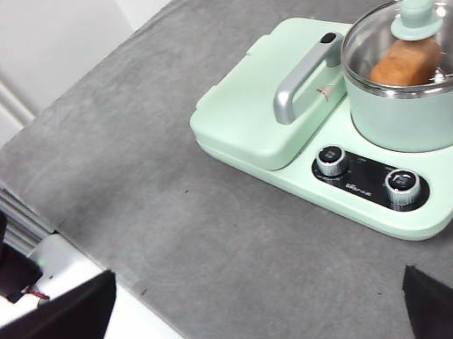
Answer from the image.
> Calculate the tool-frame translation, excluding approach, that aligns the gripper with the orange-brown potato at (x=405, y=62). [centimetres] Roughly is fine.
Right: 15 cm, then up: 4 cm.
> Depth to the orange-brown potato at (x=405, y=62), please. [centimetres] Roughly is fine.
41 cm.
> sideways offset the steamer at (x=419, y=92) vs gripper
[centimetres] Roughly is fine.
Right: 15 cm.
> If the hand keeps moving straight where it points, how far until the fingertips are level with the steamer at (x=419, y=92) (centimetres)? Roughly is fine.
27 cm.
